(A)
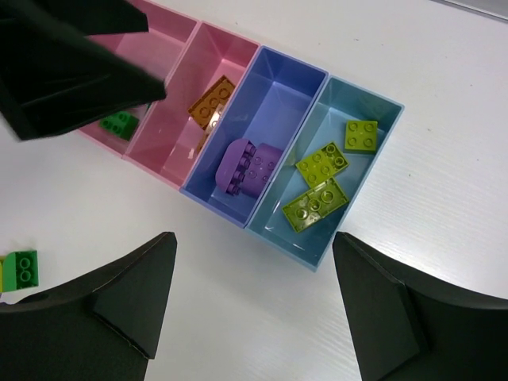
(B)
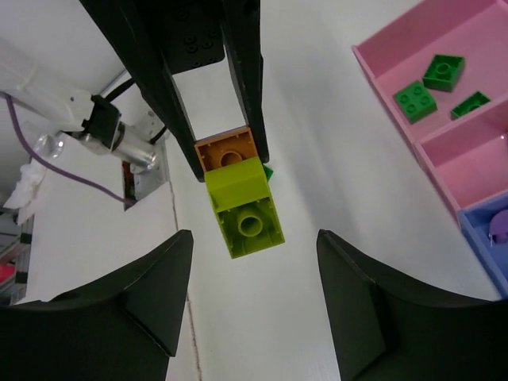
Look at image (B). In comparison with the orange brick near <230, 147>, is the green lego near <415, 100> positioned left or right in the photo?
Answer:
Right.
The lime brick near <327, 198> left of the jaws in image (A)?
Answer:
Nope.
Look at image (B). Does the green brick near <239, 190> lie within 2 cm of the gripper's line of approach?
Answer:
Yep.
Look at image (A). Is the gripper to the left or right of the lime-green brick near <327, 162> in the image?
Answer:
Left.
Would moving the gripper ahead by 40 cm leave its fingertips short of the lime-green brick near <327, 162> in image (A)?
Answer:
Nope.
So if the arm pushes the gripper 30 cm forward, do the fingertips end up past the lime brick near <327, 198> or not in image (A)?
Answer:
Yep.
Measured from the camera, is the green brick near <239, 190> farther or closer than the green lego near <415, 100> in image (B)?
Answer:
Closer.
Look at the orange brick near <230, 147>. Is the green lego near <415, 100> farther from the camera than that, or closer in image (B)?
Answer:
Farther.
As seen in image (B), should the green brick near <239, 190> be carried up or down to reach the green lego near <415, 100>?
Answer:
Up.
